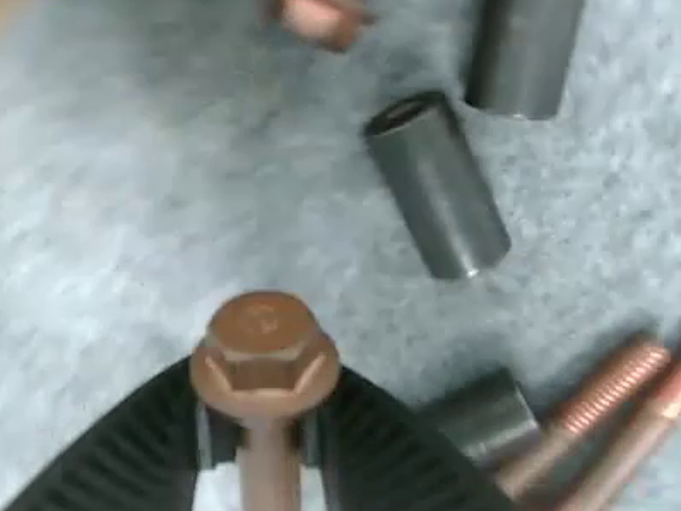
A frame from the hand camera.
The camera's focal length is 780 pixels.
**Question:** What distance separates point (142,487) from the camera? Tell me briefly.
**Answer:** In camera coordinates, point (142,487) has a depth of 94mm.

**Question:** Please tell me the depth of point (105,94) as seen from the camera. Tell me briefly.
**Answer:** In camera coordinates, point (105,94) has a depth of 145mm.

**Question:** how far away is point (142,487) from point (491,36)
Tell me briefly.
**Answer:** In the real scene, point (491,36) and point (142,487) are separated by 86mm, point to point.

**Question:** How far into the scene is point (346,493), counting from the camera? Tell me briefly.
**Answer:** Seen from the camera, point (346,493) lies at a depth of 94mm.

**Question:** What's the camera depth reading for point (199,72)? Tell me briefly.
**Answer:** Point (199,72) lies at roughly 143mm from the camera.

